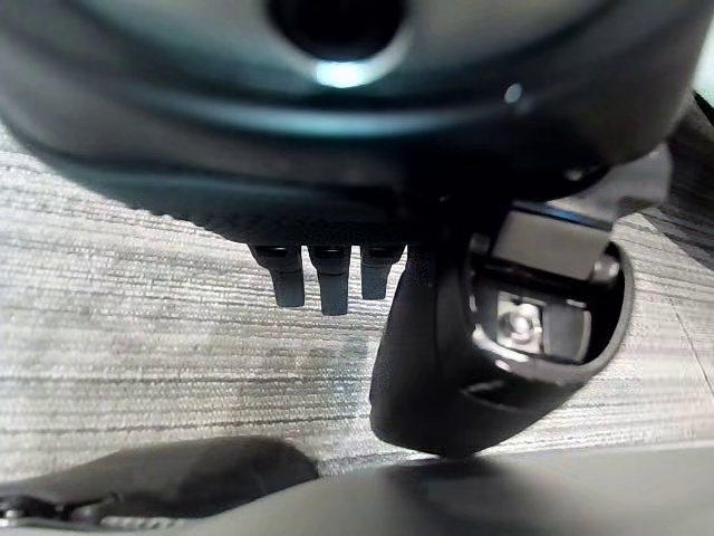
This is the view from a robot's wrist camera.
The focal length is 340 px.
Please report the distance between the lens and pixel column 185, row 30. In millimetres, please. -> About 41 millimetres
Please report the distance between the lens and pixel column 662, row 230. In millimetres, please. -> About 356 millimetres
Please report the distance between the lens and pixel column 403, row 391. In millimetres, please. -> About 94 millimetres
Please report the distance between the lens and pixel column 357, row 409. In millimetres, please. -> About 212 millimetres
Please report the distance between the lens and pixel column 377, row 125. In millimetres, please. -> About 48 millimetres
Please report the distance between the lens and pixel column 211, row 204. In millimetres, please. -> About 62 millimetres
